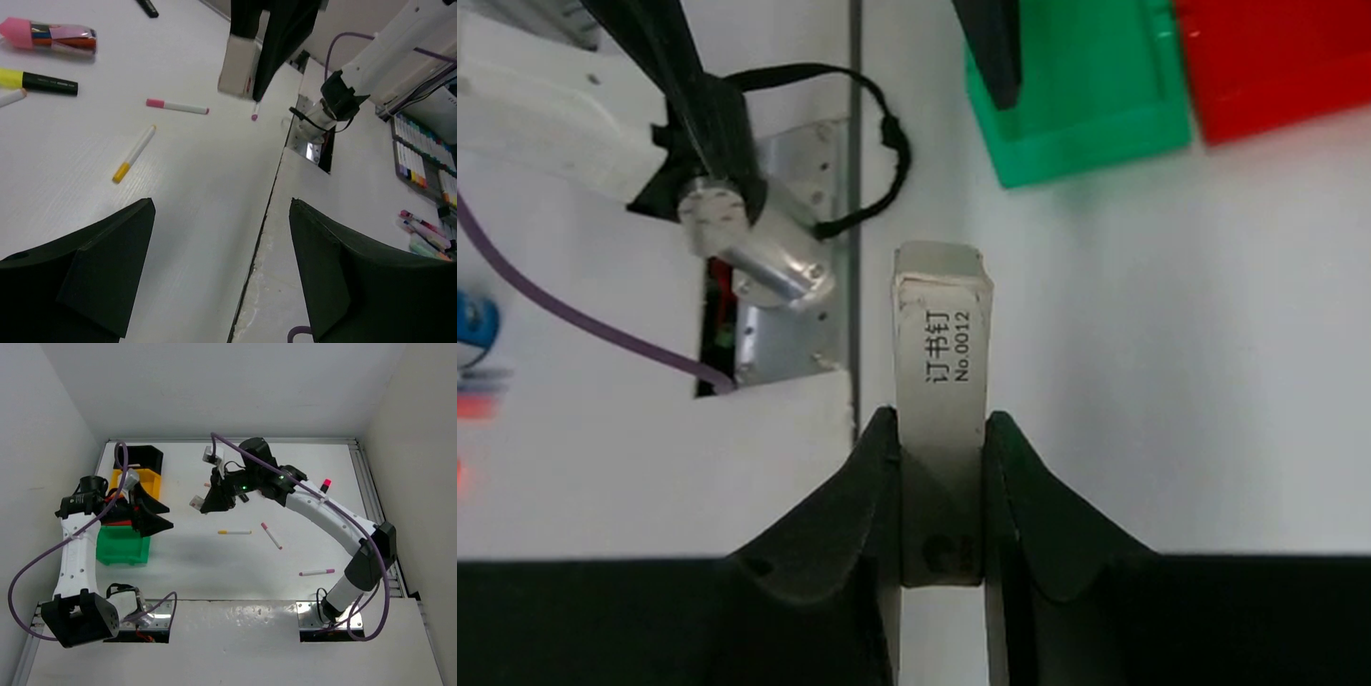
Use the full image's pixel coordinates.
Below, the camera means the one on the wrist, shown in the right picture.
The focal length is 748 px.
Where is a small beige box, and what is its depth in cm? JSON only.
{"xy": [942, 318], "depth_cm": 11.4}
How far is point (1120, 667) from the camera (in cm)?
4.1
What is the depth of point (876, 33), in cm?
59.4
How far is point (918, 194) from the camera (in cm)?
52.9
